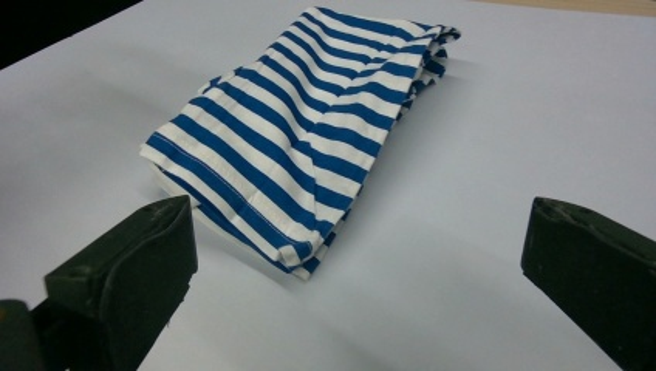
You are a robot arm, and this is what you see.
What distance separates the striped cloth at pixel x=310, y=130 from the camera, in millimetres? Return JSON.
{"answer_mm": 217}

What distance separates pixel x=375, y=197 from the camera, in millimetres? Return JSON.
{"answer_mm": 205}

What distance separates pixel x=560, y=93 from the camera, in millimetres? Return JSON.
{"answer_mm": 239}

